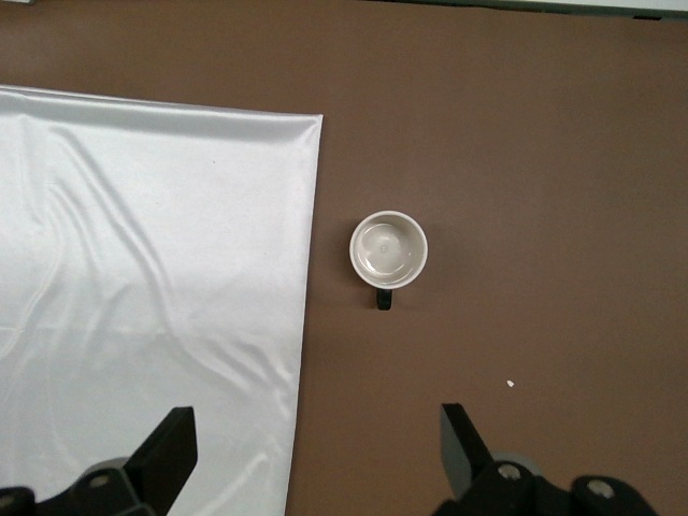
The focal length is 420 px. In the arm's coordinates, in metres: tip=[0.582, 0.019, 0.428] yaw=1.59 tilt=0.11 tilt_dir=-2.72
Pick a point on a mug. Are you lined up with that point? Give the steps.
Mug: at (388, 247)
Where the gripper would land: (348, 296)
Gap right in the picture ≈ 0.057 m
Gap up in the picture ≈ 0.068 m
Picture right, in the arm's axes = (cos(yaw), sin(yaw)) = (cos(1.59), sin(1.59)) = (-0.019, 1.000)
Picture up, in the arm's axes = (-sin(yaw), cos(yaw)) = (-1.000, -0.019)
Move = gap right * picture right + gap up * picture up = 0.057 * (-0.019, 1.000) + 0.068 * (-1.000, -0.019) = (-0.069, 0.056) m
Goal = tip + move = (0.582, 0.019) + (-0.069, 0.056) = (0.513, 0.075) m
Length of the move = sqrt((-0.069)^2 + 0.056^2) = 0.089 m
Lined up (within 0.02 m)? 0.089 >= 0.02, so no
